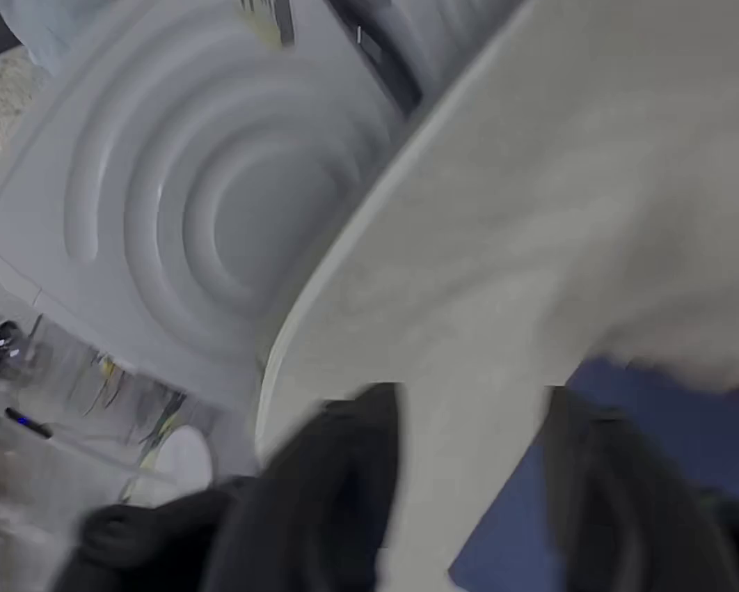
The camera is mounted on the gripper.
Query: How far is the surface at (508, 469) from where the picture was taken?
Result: 23.7 centimeters
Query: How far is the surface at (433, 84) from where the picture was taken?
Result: 61.8 centimeters
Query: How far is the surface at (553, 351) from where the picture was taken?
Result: 24.8 centimeters
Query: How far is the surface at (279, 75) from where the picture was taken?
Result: 46.8 centimeters
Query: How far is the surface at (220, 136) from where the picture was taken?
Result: 46.3 centimeters
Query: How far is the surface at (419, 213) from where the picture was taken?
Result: 37.4 centimeters
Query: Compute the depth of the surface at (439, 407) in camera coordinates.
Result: 28.6 centimeters
